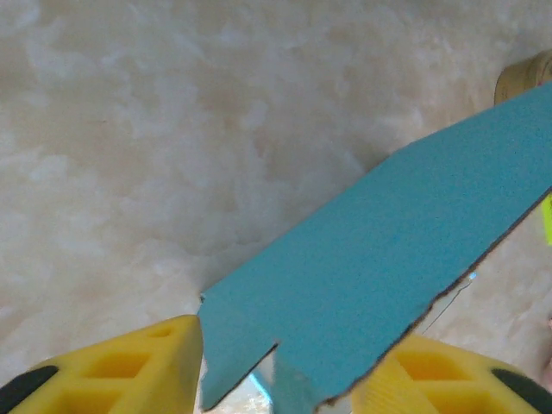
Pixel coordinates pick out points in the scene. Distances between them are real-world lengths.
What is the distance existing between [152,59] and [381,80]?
0.617ft

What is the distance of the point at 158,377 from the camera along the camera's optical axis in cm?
6.1

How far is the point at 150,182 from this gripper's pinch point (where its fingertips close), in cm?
15.4

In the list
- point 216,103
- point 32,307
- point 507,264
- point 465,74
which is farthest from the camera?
point 507,264

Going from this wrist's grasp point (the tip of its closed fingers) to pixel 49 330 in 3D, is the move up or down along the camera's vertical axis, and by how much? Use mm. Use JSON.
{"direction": "down", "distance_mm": 36}

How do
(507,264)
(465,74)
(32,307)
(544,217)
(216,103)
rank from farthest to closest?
(544,217)
(507,264)
(465,74)
(216,103)
(32,307)

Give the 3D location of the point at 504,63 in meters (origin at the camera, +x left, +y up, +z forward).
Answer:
(-0.249, 0.156, 0.357)

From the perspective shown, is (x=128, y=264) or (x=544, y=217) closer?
(x=128, y=264)

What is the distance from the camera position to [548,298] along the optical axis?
38.5cm

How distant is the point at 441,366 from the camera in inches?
2.65

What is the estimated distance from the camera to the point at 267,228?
0.248 metres

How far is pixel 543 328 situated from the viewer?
38.0 centimetres

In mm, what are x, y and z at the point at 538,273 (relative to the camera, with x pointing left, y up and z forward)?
(-303, -72, 378)

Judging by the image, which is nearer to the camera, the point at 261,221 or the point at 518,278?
the point at 261,221

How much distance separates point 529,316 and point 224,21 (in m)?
0.426

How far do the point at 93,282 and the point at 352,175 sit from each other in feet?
0.664

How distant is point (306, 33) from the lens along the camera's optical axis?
10.33 inches

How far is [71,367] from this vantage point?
64mm

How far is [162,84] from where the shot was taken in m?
0.220

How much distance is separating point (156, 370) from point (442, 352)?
0.057m

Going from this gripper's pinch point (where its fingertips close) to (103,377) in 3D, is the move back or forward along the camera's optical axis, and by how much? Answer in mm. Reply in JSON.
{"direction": "back", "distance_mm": 29}

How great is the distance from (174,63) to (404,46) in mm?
205

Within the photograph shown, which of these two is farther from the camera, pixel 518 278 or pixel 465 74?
pixel 518 278

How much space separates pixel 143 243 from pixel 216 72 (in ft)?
0.414

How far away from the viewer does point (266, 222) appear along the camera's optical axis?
0.813ft

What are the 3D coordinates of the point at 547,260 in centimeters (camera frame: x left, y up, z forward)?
(-31.7, -5.7, 38.4)

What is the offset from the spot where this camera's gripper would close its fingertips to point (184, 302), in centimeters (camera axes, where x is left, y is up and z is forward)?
(5.8, -2.7, 13.1)
